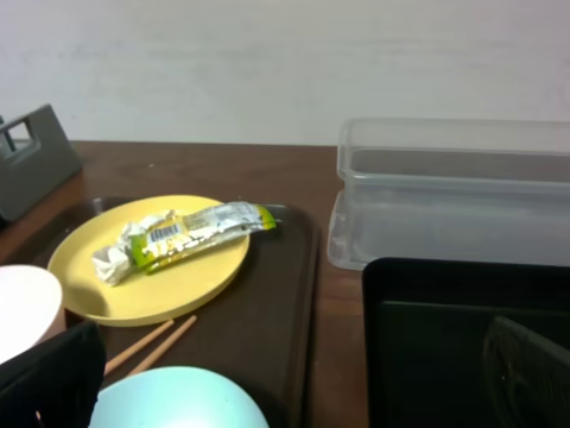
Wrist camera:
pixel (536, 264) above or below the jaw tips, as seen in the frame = above
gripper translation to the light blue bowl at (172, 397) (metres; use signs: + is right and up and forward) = (-0.068, -0.123, +0.089)
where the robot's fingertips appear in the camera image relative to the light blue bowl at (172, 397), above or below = above
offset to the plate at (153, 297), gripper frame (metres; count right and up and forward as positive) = (-0.118, -0.137, +0.203)
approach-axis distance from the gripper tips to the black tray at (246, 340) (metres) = 0.158
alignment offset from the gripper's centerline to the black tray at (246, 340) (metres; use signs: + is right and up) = (-0.032, -0.143)
